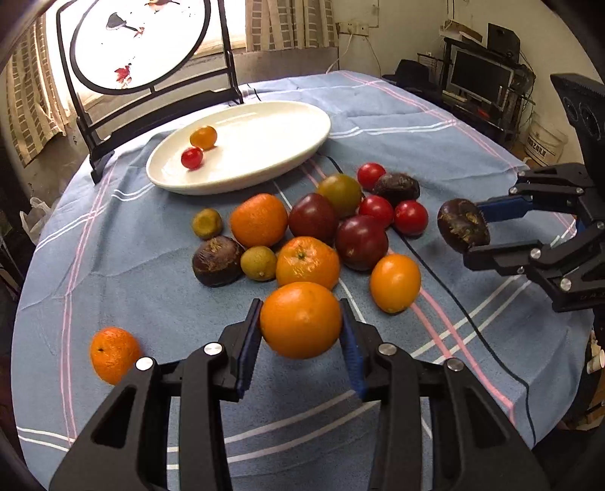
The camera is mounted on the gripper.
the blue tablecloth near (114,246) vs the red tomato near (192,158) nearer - the blue tablecloth
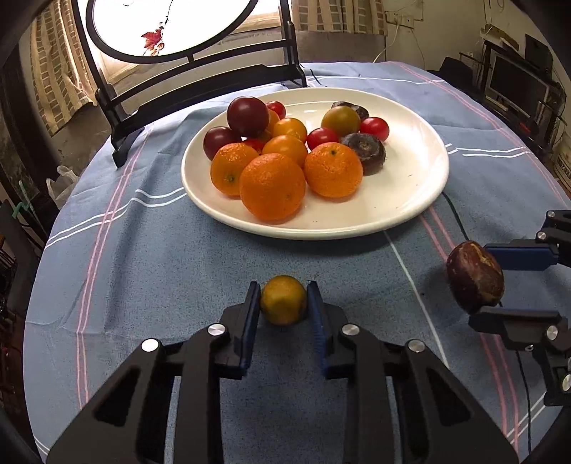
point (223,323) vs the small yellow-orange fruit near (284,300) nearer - point (223,323)
